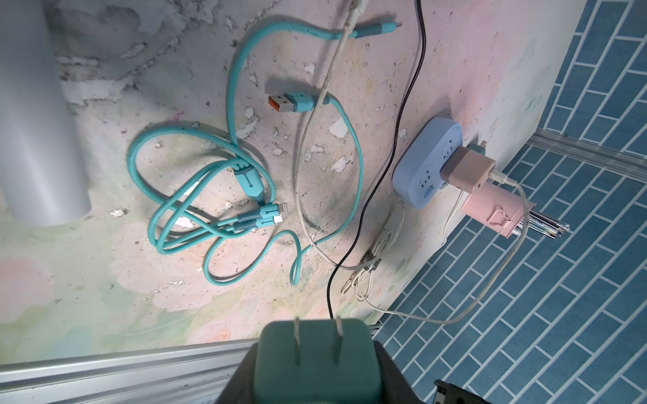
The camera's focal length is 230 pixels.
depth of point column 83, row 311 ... 6 inches
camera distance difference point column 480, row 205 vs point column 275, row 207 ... 15 inches
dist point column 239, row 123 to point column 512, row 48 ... 15 inches
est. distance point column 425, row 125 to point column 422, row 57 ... 3 inches
